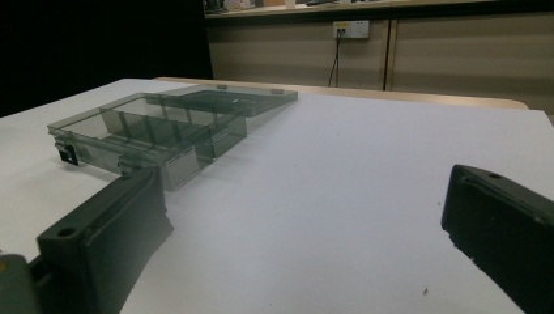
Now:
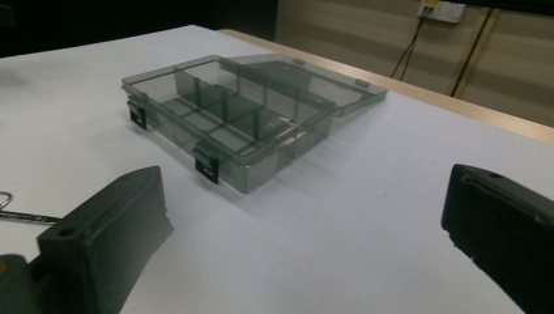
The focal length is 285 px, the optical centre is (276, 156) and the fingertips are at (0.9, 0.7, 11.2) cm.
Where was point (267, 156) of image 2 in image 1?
[185, 153]
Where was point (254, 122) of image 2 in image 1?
[175, 134]
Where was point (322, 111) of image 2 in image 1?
[234, 113]
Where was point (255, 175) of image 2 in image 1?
[177, 173]
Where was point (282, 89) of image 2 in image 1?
[201, 106]
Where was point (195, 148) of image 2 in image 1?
[119, 162]
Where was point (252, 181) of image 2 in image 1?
[175, 178]
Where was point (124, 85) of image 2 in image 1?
[51, 130]
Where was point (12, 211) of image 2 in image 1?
out of view
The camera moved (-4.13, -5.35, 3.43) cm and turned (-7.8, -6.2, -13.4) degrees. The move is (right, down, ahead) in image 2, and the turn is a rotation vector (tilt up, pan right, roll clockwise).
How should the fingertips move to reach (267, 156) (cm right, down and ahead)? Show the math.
Same point in image 1: (185, 153)
Lens distortion: small
With the camera's turn undone = (185, 153) rotated by (7.8, 6.2, 13.4) degrees = (224, 98)
Disparity in y = 98 - 156 = -58 px
Pixels from centre = 98 - 156 = -58 px
Depth = (focal length * move down - pixels from centre * move ahead) / disparity = (285 * (-5.35) - (-58) * 3.43) / (-58) = (-1524.75 - (-198.94)) / (-58) = -1325.81 / (-58) = 22.9 cm
Right of the camera = (x - centre x) * depth / focal length = (267 - 276) * 22.9 / 285 = -0.7 cm
Down from the camera = (y - centre y) * depth / focal length = (156 - 156) * 22.9 / 285 = 0.0 cm
Offset = (right, down, depth) - fingertips = (-0.7, 0.0, 22.9) - (0.9, 0.7, 11.2) = (-1.6, -0.7, 11.7) cm
Would closing now pinch that exact spot? no
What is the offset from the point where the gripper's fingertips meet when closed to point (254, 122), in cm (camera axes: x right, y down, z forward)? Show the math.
Same point in image 1: (175, 134)
Lens distortion: small
With the camera's turn undone = (175, 134) rotated by (7.8, 6.2, 13.4) degrees = (218, 77)
Disparity in y = 77 - 122 = -45 px
Pixels from centre = 77 - 156 = -79 px
Depth = (focal length * move down - pixels from centre * move ahead) / disparity = (285 * (-5.35) - (-79) * 3.43) / (-45) = (-1524.75 - (-270.97)) / (-45) = -1253.78 / (-45) = 27.9 cm
Right of the camera = (x - centre x) * depth / focal length = (254 - 276) * 27.9 / 285 = -2.2 cm
Down from the camera = (y - centre y) * depth / focal length = (122 - 156) * 27.9 / 285 = -3.3 cm
Offset = (right, down, depth) - fingertips = (-2.2, -3.3, 27.9) - (0.9, 0.7, 11.2) = (-3.1, -4.0, 16.7) cm
Would closing now pinch that exact spot? no
